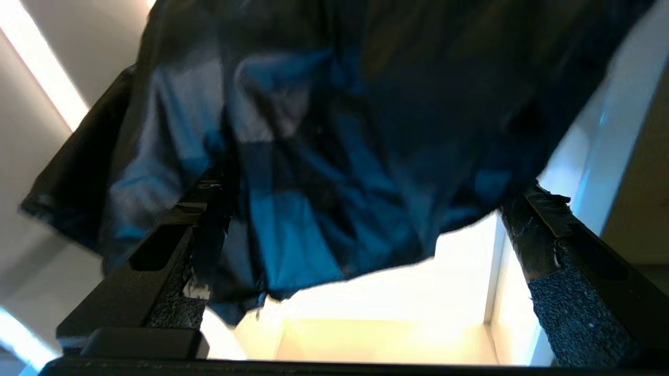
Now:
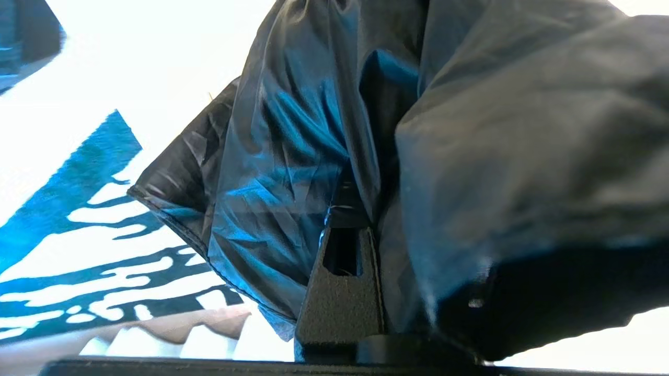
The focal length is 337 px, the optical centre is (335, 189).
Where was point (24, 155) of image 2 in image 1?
out of view
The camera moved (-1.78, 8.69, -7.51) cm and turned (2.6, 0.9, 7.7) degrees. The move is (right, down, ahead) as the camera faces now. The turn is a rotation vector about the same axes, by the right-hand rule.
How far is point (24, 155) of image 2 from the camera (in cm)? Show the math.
In image 1: out of view, so can't triangulate
Depth ≈ 61.7 cm
